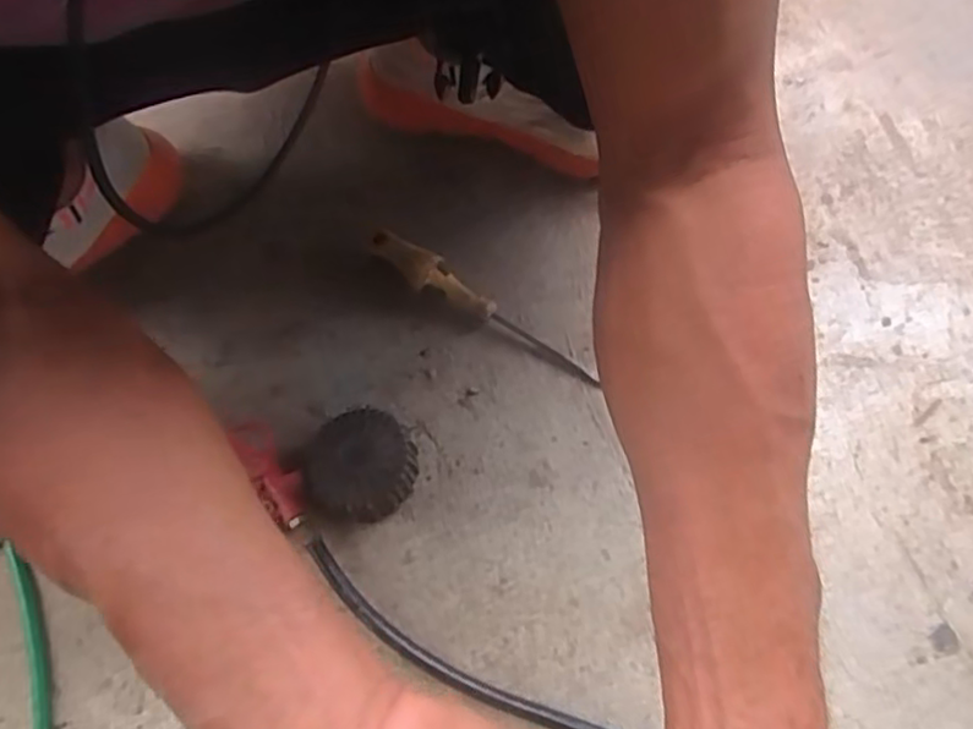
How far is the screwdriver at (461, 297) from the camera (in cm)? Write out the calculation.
Edge pixels: (369, 250), (582, 365)
Physical size across the view ≈ 17.9 cm
Size in pixels = √((582 − 369)² + (365 − 250)²) = 242 px
Focal length ≈ 760 px
Depth = focal length × physical size ÷ size in pixels = 760 × 17.9 ÷ 242 = 56.2 cm
